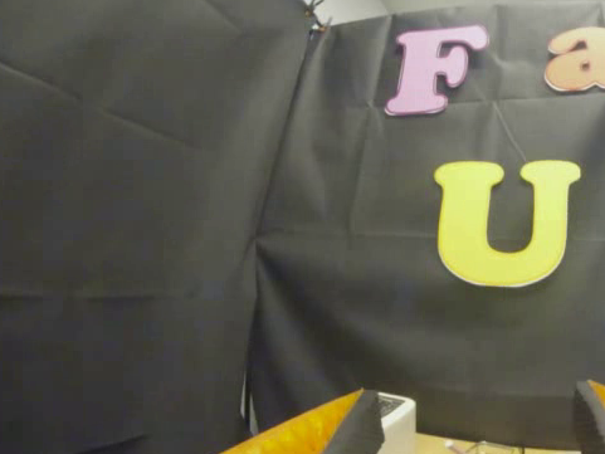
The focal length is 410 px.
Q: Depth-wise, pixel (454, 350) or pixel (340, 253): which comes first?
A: Pixel (454, 350)
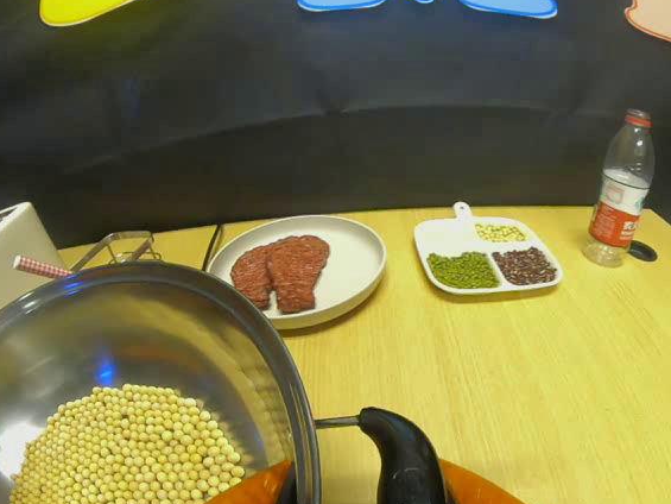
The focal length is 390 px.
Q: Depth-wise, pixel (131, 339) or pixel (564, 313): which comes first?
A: Pixel (131, 339)
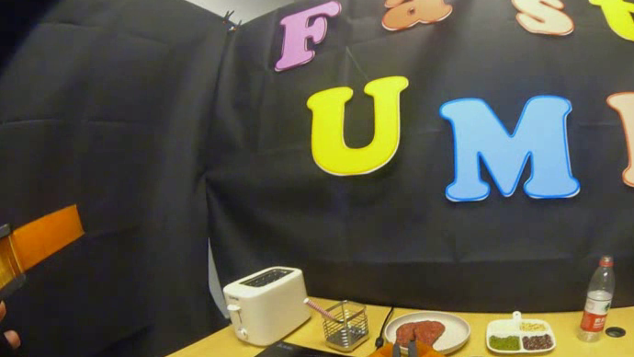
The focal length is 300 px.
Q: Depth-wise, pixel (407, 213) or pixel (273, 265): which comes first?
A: Pixel (407, 213)
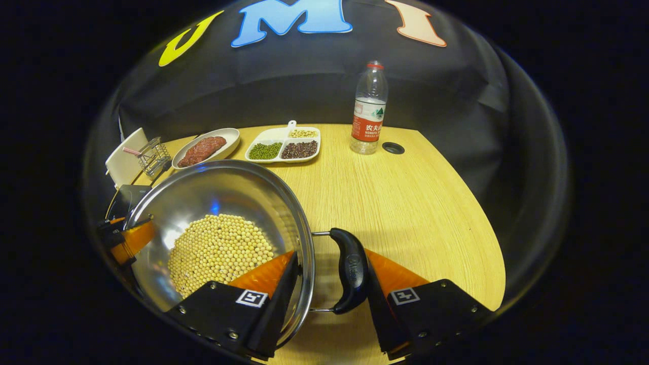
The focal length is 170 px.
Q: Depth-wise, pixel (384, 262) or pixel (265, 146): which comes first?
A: Pixel (384, 262)
